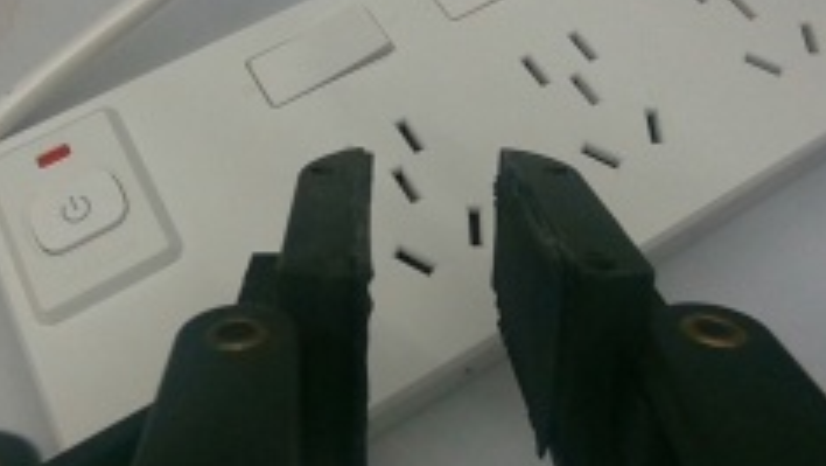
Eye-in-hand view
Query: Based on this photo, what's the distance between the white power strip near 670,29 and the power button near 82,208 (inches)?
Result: About 5 in.
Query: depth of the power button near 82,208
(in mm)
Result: About 147 mm.
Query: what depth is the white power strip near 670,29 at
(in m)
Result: About 0.17 m.
